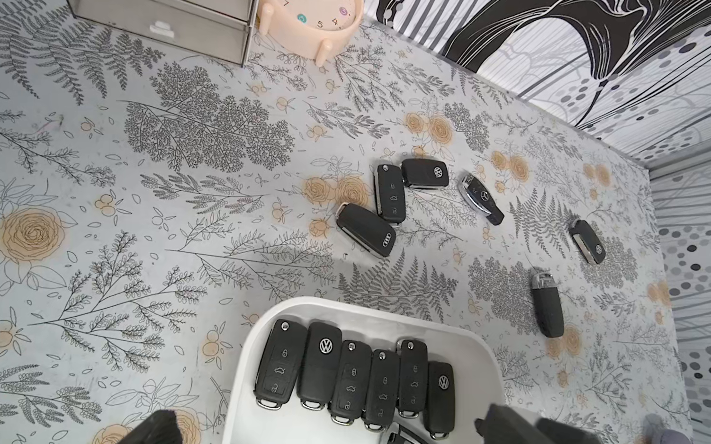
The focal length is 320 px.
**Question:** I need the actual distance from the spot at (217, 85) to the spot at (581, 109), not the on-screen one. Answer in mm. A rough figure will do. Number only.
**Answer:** 618

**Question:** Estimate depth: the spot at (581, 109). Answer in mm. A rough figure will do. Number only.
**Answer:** 621

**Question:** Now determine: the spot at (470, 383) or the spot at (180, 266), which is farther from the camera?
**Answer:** spot at (470, 383)

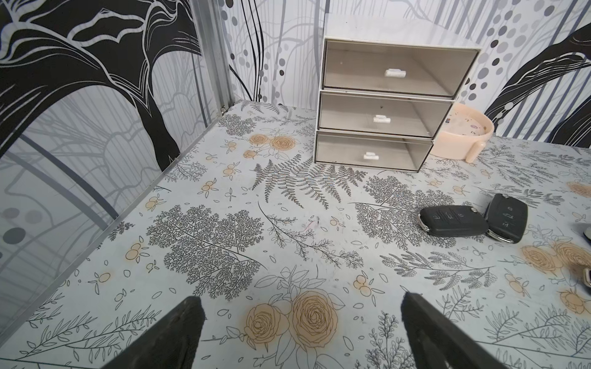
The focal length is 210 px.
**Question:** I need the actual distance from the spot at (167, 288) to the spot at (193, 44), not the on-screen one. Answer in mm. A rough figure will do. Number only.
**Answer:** 384

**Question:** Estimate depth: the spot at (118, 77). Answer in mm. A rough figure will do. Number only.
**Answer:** 259

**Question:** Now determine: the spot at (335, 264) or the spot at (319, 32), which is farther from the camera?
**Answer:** spot at (319, 32)

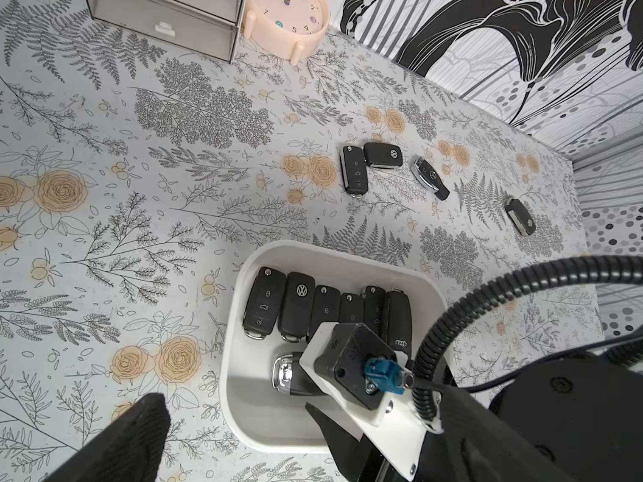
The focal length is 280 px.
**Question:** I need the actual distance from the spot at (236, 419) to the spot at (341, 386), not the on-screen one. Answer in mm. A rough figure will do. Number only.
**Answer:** 125

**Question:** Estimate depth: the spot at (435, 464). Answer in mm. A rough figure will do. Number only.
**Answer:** 171

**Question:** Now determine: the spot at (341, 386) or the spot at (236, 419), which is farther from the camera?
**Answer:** spot at (236, 419)

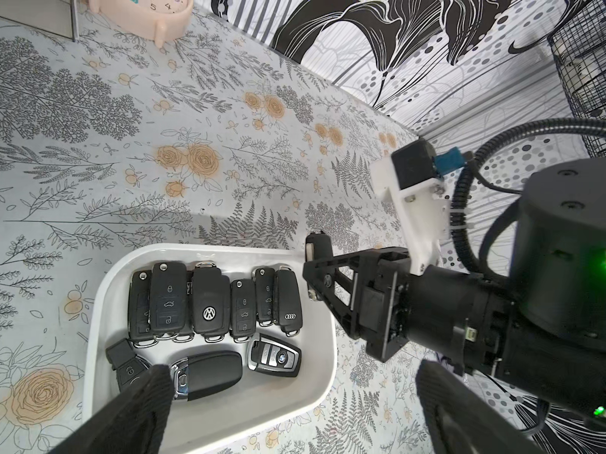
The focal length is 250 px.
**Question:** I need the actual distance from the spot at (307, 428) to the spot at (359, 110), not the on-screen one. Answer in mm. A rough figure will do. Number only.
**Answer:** 596

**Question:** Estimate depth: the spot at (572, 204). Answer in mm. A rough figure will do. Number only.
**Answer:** 114

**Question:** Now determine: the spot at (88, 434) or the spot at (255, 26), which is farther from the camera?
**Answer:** spot at (255, 26)

